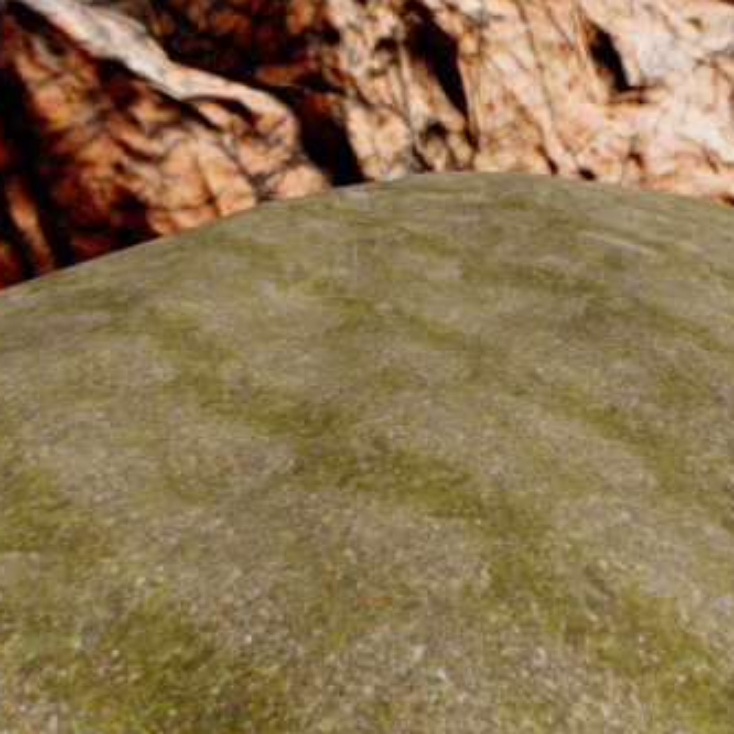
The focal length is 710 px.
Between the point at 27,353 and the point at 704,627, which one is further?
the point at 27,353

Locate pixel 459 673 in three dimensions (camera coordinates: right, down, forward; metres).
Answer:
(0.70, 2.25, 5.08)

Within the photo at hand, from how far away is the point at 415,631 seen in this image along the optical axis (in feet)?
18.0

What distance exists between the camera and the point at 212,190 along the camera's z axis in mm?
21430

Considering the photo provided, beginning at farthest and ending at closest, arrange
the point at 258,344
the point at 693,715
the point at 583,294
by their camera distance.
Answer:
the point at 583,294
the point at 258,344
the point at 693,715

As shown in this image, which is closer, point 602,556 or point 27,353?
point 602,556

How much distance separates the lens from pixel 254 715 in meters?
5.12

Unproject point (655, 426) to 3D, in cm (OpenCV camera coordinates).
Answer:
(394, 81, 904)

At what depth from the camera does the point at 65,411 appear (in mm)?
10119

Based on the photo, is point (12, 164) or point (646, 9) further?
point (646, 9)

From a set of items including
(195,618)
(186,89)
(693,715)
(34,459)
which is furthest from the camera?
(186,89)

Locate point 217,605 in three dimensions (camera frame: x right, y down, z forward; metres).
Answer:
(-1.22, 2.05, 6.33)

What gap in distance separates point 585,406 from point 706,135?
2301 cm

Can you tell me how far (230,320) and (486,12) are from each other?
54.7ft

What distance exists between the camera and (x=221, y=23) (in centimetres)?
2303

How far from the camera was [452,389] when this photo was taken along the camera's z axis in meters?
9.78

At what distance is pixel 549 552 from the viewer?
253 inches

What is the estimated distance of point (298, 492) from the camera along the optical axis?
7.82 metres

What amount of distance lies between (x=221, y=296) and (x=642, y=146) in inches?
788

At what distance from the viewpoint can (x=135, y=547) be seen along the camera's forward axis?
7382 mm

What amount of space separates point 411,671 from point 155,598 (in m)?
2.59

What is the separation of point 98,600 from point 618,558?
15.4 feet

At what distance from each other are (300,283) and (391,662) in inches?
391
